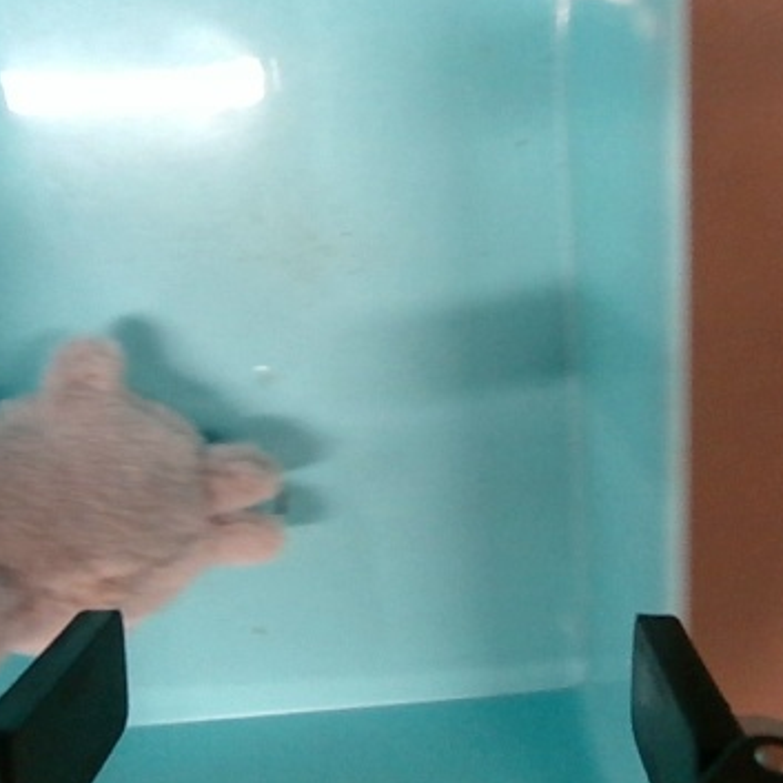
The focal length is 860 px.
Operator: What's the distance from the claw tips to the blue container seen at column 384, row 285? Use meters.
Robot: Around 0.16 m to the blue container seen at column 384, row 285.
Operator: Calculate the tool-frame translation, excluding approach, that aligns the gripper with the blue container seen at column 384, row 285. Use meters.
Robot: The in-plane displacement from the gripper axis to the blue container seen at column 384, row 285 amounts to 0.01 m left and 0.07 m up.
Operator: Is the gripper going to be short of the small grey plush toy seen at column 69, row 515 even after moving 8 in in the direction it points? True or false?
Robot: false
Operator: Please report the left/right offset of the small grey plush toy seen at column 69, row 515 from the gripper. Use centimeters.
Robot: It comes to 10 cm left.
